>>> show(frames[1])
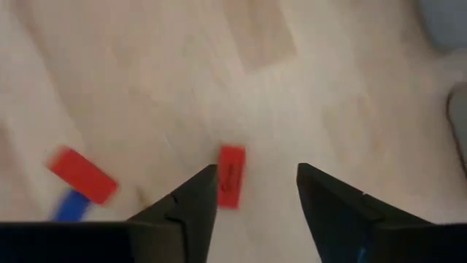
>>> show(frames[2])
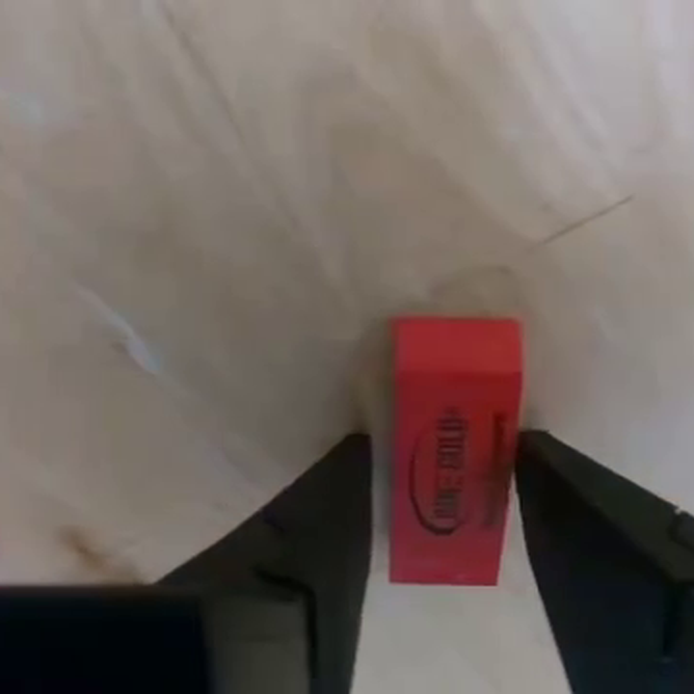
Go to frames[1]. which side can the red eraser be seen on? Left
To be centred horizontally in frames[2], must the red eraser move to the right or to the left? Left
